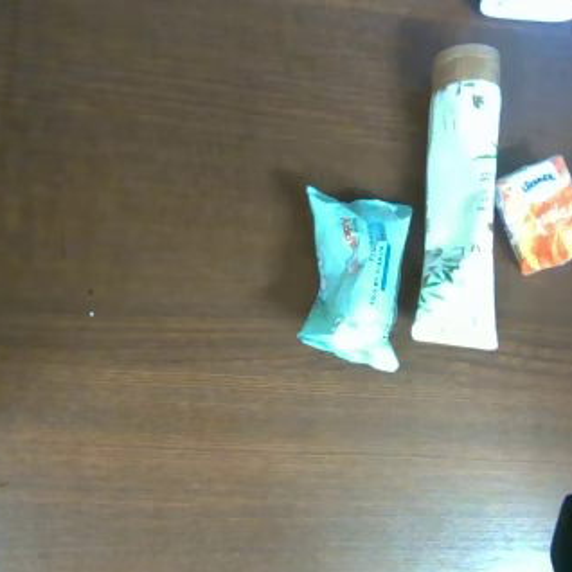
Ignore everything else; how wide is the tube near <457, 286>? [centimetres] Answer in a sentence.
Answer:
A gripper closing on the tube near <457, 286> needs an opening of about 4.5 cm.
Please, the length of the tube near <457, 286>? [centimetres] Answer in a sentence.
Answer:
From one end to the other, the tube near <457, 286> is roughly 22.1 cm.
